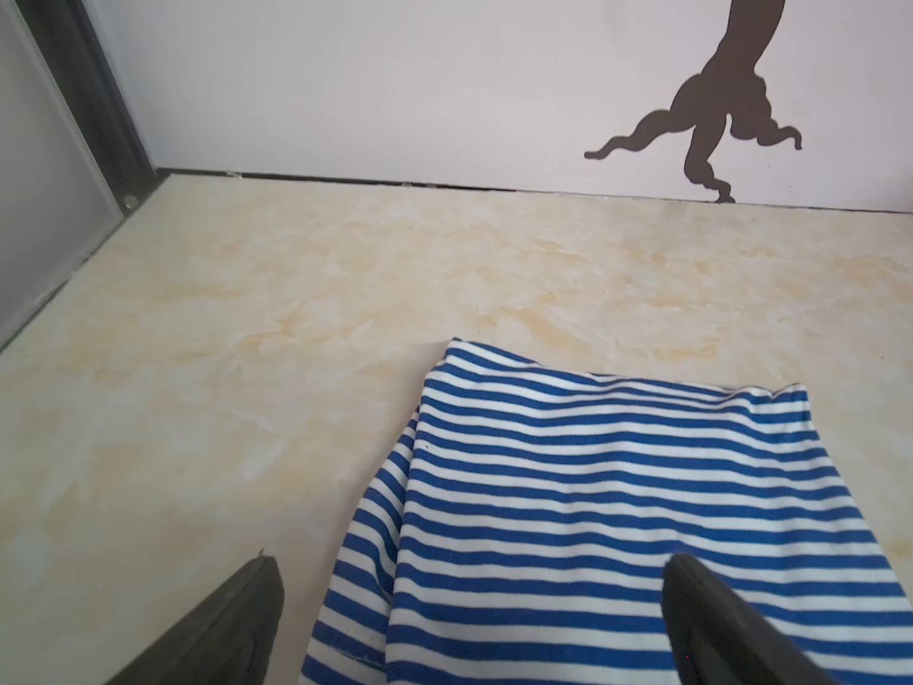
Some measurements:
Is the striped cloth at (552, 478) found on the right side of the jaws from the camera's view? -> Yes
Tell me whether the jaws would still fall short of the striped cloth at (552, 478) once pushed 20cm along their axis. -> No
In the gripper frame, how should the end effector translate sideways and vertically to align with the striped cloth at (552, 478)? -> Right: 4.4cm, then down: 5.5cm
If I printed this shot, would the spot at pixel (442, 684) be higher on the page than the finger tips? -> No
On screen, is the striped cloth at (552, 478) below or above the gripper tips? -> Above
